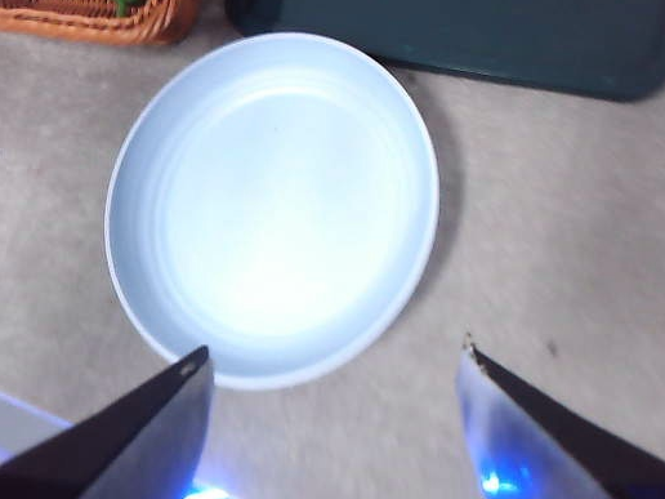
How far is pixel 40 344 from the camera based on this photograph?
0.38 meters

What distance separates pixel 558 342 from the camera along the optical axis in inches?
11.20

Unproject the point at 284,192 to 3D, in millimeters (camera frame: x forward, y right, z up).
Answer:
(346, -29, 34)

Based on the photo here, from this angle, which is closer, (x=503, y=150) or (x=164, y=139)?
(x=503, y=150)

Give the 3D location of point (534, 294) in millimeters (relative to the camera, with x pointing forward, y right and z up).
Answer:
(292, 102, -23)

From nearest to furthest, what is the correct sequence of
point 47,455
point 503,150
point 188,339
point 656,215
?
point 47,455
point 656,215
point 503,150
point 188,339

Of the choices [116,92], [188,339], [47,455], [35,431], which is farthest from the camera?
[116,92]

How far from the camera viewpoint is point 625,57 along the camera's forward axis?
29.8 centimetres

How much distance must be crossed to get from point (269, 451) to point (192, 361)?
217 millimetres

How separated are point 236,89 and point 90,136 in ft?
0.37

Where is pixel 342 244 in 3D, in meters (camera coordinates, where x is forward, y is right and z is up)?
(0.329, 0.005, 0.003)

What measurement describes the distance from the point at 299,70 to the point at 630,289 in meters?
0.21

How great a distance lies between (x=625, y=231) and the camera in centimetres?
28.6

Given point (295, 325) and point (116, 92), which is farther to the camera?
point (116, 92)

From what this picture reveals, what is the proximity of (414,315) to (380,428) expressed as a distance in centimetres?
6.1

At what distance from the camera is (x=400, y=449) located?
29.7cm

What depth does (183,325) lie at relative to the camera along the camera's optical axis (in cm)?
34.7

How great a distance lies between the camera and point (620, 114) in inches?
11.70

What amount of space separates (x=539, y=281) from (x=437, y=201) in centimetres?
6.5

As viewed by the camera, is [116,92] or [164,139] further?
[116,92]

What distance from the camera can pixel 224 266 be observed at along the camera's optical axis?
34.8 cm

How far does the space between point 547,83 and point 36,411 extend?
1.179ft

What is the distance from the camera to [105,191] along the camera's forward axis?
1.263ft
